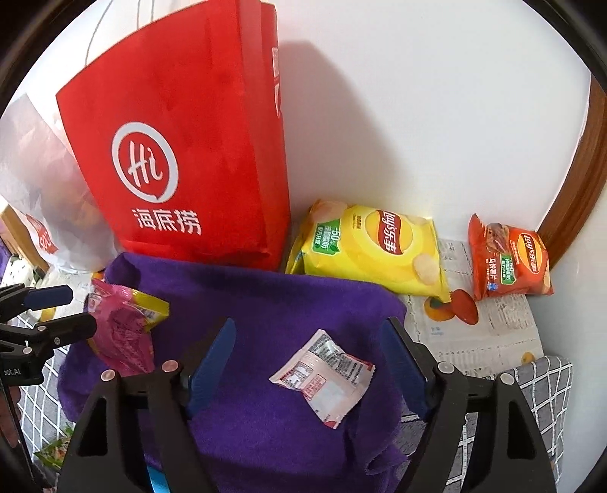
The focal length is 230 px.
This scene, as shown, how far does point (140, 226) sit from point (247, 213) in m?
0.144

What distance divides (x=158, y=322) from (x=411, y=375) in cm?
22.0

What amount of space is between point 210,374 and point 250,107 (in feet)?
0.480

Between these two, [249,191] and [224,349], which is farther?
[249,191]

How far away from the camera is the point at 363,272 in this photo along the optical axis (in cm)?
23.1

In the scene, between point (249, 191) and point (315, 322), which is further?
point (315, 322)

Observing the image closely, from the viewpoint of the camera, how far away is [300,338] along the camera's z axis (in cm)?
21.1

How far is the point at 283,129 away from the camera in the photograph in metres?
0.232

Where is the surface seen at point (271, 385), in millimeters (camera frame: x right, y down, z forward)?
(-32, 111, 180)

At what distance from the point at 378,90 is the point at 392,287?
0.685ft

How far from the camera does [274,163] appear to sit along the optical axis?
0.200 metres

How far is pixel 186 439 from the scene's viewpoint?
0.135 ft

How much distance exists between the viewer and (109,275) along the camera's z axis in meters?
0.214

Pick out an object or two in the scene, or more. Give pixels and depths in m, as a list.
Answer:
- yellow chip bag [372,247]: 0.242 m
- small white packet [323,375]: 0.172 m
- red bag [182,151]: 0.142 m
- orange chip bag [508,261]: 0.235 m
- purple towel [265,303]: 0.233 m

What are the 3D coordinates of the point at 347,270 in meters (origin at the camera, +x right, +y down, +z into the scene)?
(0.039, 0.013, 0.232)

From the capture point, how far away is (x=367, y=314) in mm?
205

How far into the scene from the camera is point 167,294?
238 millimetres

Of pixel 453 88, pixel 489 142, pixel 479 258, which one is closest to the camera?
pixel 453 88
